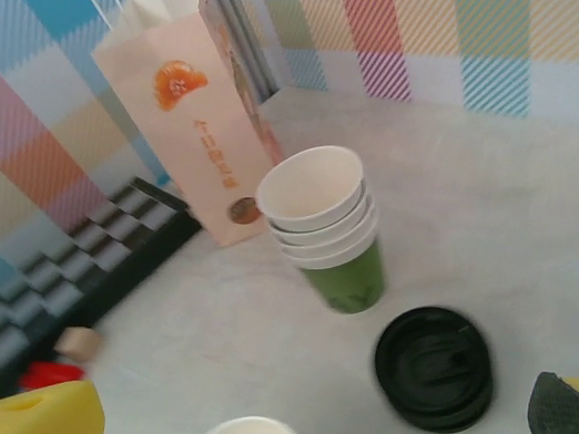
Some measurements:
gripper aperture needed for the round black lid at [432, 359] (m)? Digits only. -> 0.083
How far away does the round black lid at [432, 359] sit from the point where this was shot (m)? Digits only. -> 0.344
